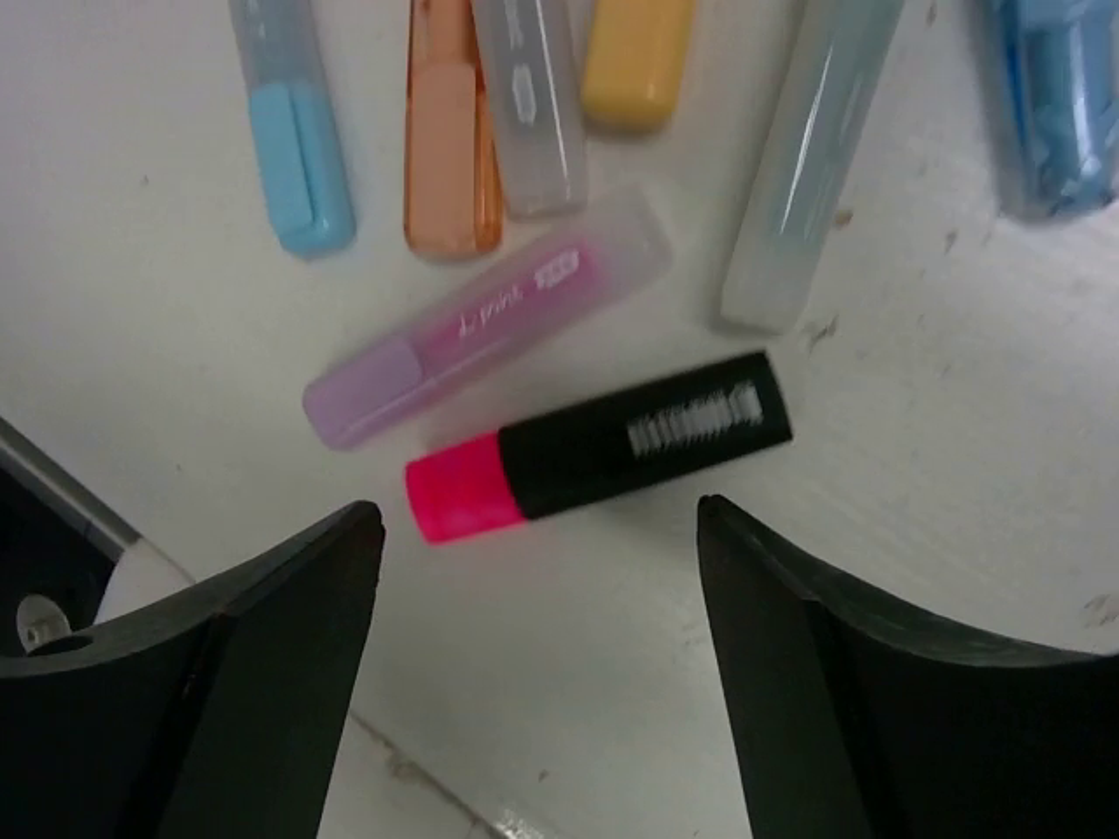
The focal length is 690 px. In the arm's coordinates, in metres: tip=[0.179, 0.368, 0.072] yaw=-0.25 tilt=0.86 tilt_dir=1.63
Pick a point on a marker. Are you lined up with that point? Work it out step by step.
Marker: pixel (588, 453)
Where the gripper would land if lowered straight down: (580, 492)
Error right in the picture ≈ 0.003 m
Error up in the picture ≈ 0.010 m
Picture right, in the arm's axes = (cos(yaw), sin(yaw)) = (cos(-0.25), sin(-0.25)) = (0.969, -0.247)
Picture up, in the arm's axes = (-sin(yaw), cos(yaw)) = (0.247, 0.969)
Move = error right * picture right + error up * picture up = 0.003 * (0.969, -0.247) + 0.010 * (0.247, 0.969) = (0.005, 0.009) m
Target = tip + move = (0.179, 0.368) + (0.005, 0.009) = (0.184, 0.377) m
Length of the move = sqrt(0.005^2 + 0.009^2) = 0.010 m
Lined up (within 0.02 m)? 0.010 < 0.02, so yes
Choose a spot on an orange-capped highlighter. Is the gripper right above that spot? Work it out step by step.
Orange-capped highlighter: pixel (451, 187)
Where the gripper would land if lowered straight down: (580, 492)
Error right in the picture ≈ -0.033 m
Error up in the picture ≈ 0.079 m
Picture right, in the arm's axes = (cos(yaw), sin(yaw)) = (cos(-0.25), sin(-0.25)) = (0.969, -0.247)
Picture up, in the arm's axes = (-sin(yaw), cos(yaw)) = (0.247, 0.969)
Move = error right * picture right + error up * picture up = -0.033 * (0.969, -0.247) + 0.079 * (0.247, 0.969) = (-0.012, 0.085) m
Target = tip + move = (0.179, 0.368) + (-0.012, 0.085) = (0.167, 0.453) m
Length of the move = sqrt((-0.012)^2 + 0.085^2) = 0.086 m
Lined up (within 0.02 m)? 0.086 >= 0.02, so no
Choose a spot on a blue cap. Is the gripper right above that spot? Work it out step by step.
Blue cap: pixel (289, 112)
Where the gripper would land if lowered straight down: (580, 492)
Error right in the picture ≈ -0.081 m
Error up in the picture ≈ 0.103 m
Picture right, in the arm's axes = (cos(yaw), sin(yaw)) = (cos(-0.25), sin(-0.25)) = (0.969, -0.247)
Picture up, in the arm's axes = (-sin(yaw), cos(yaw)) = (0.247, 0.969)
Move = error right * picture right + error up * picture up = -0.081 * (0.969, -0.247) + 0.103 * (0.247, 0.969) = (-0.053, 0.120) m
Target = tip + move = (0.179, 0.368) + (-0.053, 0.120) = (0.126, 0.488) m
Length of the move = sqrt((-0.053)^2 + 0.120^2) = 0.131 m
Lined up (within 0.02 m)? 0.131 >= 0.02, so no
